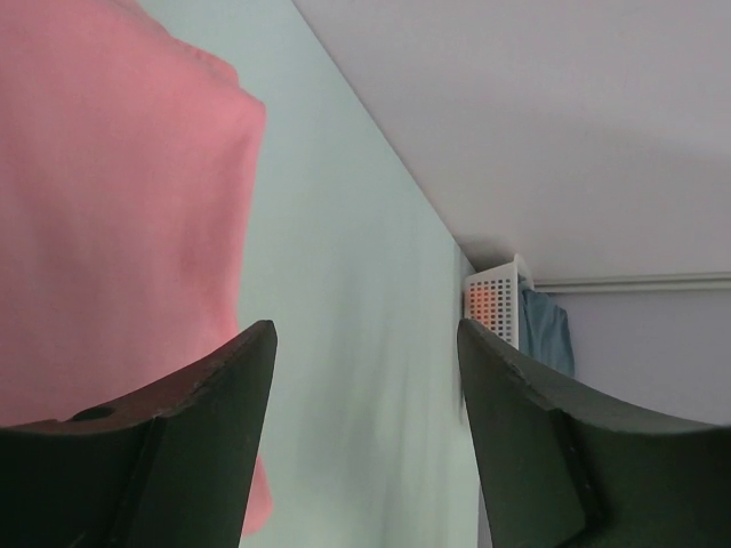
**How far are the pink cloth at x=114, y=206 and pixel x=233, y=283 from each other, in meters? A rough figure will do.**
My estimate is 0.06 meters.

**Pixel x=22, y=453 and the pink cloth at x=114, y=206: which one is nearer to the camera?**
Pixel x=22, y=453 sits closer.

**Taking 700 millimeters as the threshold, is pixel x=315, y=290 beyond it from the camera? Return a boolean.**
False

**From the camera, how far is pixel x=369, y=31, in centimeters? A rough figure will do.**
Pixel x=369, y=31 sits about 40 centimeters away.

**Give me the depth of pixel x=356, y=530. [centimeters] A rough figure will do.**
43 centimeters, roughly.

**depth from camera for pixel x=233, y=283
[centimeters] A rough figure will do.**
It's about 20 centimeters away.

